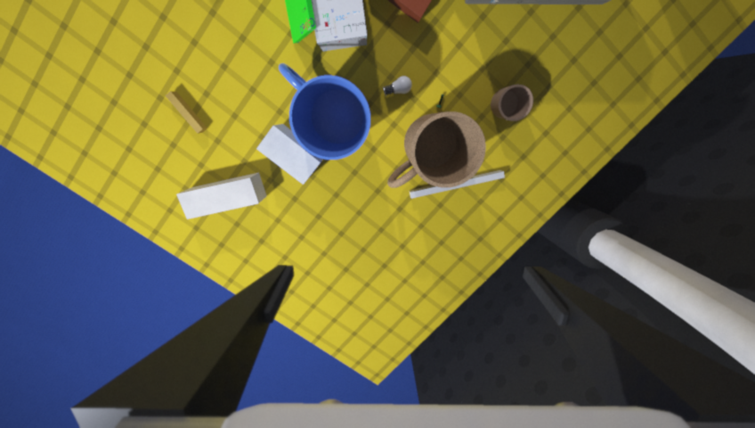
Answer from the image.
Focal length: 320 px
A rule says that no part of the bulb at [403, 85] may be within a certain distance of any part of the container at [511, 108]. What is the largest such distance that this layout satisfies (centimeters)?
11.9
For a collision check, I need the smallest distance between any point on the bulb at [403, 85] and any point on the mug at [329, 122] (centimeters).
3.3
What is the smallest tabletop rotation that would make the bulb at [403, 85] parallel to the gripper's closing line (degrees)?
18
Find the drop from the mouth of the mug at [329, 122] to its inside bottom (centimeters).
9.7
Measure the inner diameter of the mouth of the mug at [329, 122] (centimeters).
8.7
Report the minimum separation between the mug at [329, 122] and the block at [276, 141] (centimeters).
1.4
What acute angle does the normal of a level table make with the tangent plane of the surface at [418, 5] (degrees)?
90
